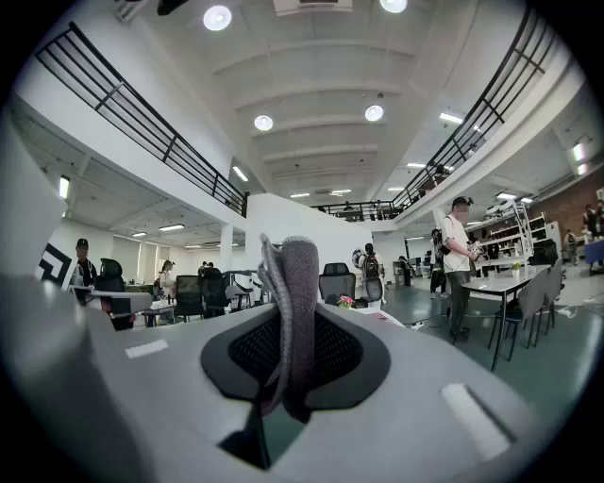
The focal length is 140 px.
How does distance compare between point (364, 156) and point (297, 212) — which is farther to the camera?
point (364, 156)

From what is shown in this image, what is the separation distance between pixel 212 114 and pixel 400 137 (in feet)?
21.524

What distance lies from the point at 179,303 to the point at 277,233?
3.075m

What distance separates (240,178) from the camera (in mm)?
6730

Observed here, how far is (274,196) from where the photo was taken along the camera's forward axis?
4.699 m

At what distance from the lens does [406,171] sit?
6147mm

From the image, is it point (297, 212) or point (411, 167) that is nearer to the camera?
point (297, 212)

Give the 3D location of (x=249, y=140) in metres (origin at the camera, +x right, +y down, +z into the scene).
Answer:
(-2.123, -3.994, 5.116)

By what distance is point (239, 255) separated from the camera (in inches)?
252.76

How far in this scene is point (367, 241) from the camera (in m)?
4.100

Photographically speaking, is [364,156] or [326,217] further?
[364,156]

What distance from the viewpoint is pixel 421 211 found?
3.763 meters

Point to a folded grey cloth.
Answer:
(293, 310)

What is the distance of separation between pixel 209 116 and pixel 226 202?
2.620 meters

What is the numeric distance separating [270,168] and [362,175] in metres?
5.235

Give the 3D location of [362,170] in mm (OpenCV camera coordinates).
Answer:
(3458, -3637, 7146)

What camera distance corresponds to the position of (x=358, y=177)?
774.2 cm

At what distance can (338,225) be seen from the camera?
4210 mm
